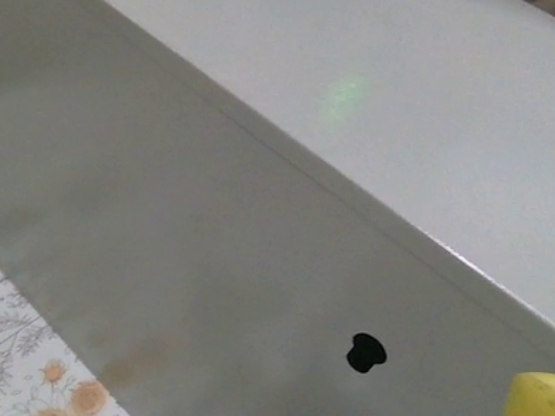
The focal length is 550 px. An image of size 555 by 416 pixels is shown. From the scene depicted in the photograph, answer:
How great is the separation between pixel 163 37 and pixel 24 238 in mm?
270

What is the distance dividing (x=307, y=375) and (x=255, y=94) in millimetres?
129

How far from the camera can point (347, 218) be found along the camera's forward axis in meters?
0.193

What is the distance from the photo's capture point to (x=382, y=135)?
0.676 ft

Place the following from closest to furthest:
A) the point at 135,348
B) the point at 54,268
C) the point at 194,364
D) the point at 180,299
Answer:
the point at 180,299 → the point at 194,364 → the point at 135,348 → the point at 54,268

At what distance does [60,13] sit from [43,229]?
187mm

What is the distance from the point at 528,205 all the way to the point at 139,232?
18.5 centimetres

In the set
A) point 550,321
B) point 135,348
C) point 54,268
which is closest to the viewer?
point 550,321

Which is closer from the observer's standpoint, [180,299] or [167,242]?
[167,242]

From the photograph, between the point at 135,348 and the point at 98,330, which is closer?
the point at 135,348

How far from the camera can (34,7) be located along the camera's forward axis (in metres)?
0.254

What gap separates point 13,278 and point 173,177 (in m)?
0.319

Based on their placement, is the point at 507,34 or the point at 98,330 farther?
the point at 98,330

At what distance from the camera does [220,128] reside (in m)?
0.211

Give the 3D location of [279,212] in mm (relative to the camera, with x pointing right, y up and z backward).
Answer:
(0, -2, -213)

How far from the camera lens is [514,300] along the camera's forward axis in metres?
0.169

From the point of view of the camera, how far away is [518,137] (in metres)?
0.228

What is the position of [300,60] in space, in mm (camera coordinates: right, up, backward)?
(9, 60, -225)

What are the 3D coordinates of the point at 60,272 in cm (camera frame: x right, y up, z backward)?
(-16.3, -4.8, -39.9)

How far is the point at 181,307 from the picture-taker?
0.299 metres

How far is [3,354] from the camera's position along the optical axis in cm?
45.2

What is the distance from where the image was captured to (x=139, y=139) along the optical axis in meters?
0.249
